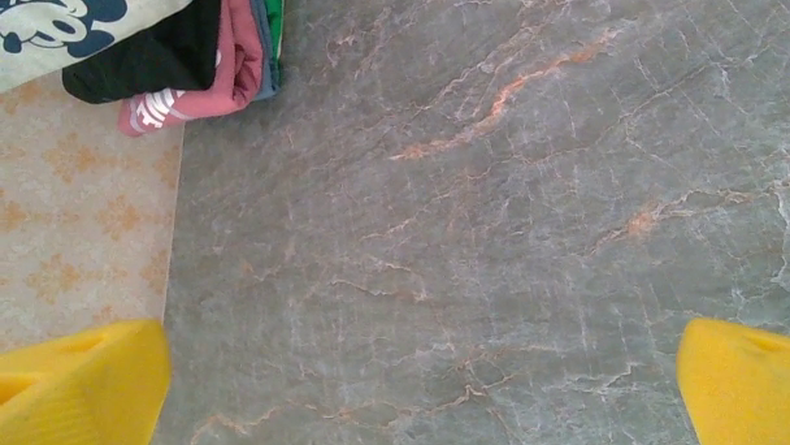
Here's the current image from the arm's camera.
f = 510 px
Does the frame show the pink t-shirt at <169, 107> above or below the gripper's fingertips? above
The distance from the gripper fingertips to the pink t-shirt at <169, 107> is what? 17.5 in
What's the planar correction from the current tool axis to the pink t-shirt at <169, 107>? left 9.1 in and down 3.7 in
